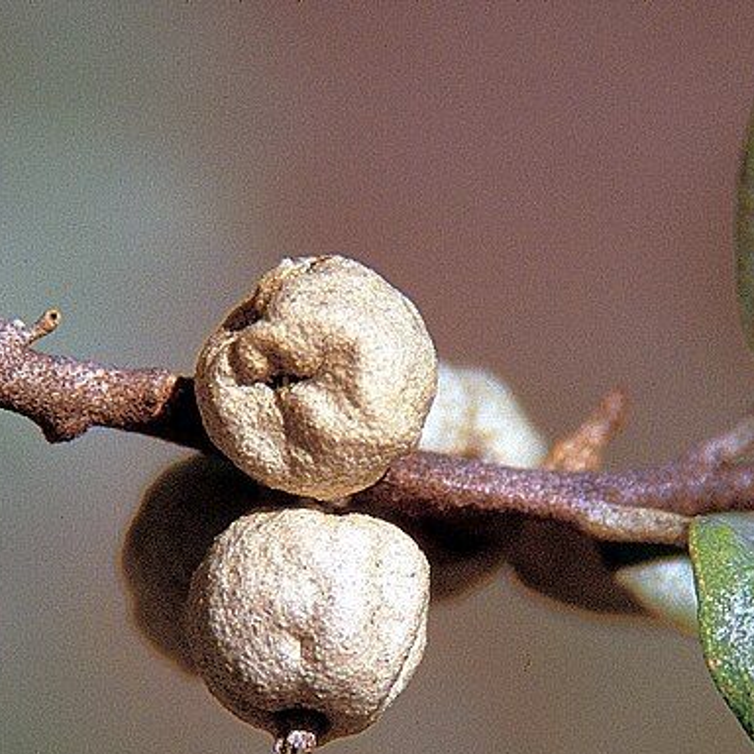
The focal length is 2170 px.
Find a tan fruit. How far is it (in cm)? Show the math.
Position in the image: (309, 621)
Endpoints: (213, 694), (413, 542)
Span in pixels = sqrt((413 - 213)^2 + (694 - 542)^2) = 251 px
Real span: about 1.2 cm
Depth = focal length * real span / span in pixels = 2170 * 1.2 / 251 = 10.4 cm
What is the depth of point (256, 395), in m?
0.101
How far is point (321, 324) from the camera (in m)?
0.099
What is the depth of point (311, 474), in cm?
10.2
